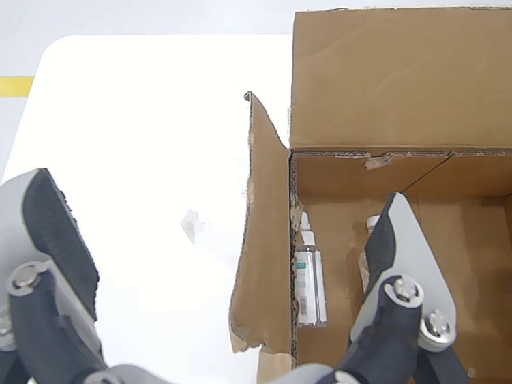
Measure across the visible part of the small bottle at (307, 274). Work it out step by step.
Real span: about 14.4 cm
Endpoints: (303, 211), (312, 327)
Apparent span = sqrt((312 - 303)^2 + (327 - 211)^2) = 116 px
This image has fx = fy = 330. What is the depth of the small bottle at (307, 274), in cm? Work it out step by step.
Depth = focal length * real span / apparent span = 330 * 14.4 / 116 = 41.0 cm
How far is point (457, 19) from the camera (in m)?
0.25
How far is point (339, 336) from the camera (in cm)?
40.2
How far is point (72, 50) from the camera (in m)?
0.59
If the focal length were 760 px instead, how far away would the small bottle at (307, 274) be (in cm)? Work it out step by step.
Depth = focal length * real span / apparent span = 760 * 14.4 / 116 = 94.3 cm
